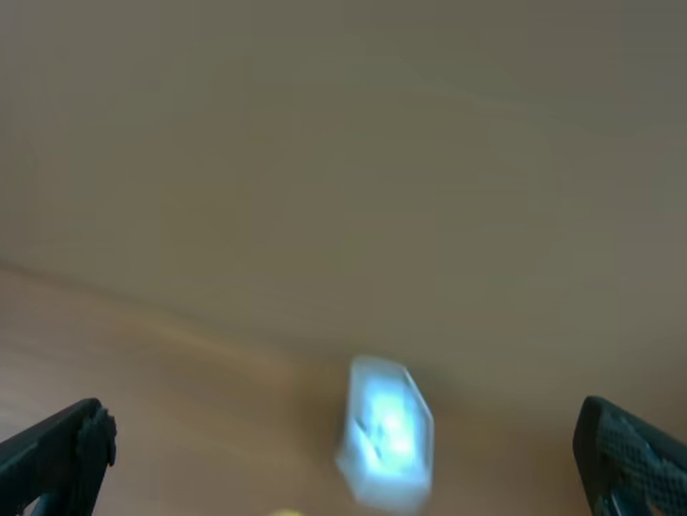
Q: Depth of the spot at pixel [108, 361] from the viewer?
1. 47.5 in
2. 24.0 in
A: 2
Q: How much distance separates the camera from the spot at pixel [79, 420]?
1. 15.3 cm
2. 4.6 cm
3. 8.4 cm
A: 3
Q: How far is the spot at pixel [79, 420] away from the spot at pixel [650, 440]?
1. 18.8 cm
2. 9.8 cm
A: 2
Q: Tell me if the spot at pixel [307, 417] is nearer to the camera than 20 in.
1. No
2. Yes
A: 1
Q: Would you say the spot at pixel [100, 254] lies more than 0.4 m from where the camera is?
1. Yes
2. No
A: 1
